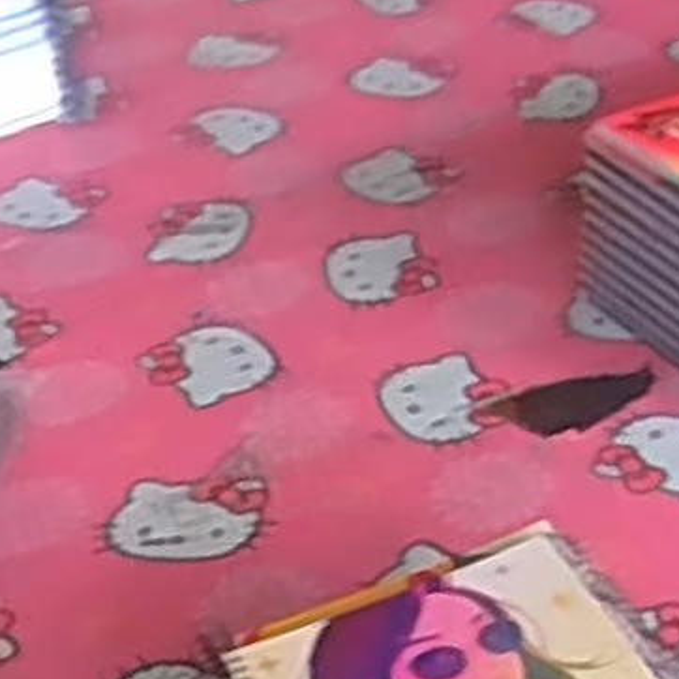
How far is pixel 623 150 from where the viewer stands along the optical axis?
0.864 m

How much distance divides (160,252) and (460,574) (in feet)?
1.622

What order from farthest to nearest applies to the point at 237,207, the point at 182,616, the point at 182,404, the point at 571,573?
1. the point at 237,207
2. the point at 182,404
3. the point at 182,616
4. the point at 571,573

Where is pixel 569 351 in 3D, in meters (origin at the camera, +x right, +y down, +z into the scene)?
(0.143, 0.008, 0.916)

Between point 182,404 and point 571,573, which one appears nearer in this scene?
point 571,573

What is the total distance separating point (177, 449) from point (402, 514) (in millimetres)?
147

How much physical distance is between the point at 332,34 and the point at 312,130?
0.181m

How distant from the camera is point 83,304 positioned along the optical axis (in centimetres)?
99.6

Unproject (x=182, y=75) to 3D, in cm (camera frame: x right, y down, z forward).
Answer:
(-13.3, -22.3, 129.0)

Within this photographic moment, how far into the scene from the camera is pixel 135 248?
105.9 centimetres

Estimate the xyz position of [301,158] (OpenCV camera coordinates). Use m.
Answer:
(-0.029, -0.137, 1.149)

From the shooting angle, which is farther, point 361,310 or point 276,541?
point 361,310

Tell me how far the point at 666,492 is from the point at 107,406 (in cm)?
33.7

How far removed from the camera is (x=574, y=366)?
899 mm

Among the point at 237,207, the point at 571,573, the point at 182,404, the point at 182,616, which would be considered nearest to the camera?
the point at 571,573

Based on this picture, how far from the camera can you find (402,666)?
579 millimetres

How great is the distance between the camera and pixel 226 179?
3.715ft

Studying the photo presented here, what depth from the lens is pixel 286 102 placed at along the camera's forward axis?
1.232 m

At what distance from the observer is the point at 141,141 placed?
1196 mm

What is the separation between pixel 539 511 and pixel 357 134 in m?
0.479

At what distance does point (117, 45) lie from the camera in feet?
4.396

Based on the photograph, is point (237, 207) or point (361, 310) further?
point (237, 207)

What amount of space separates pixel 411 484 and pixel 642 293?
0.628 feet
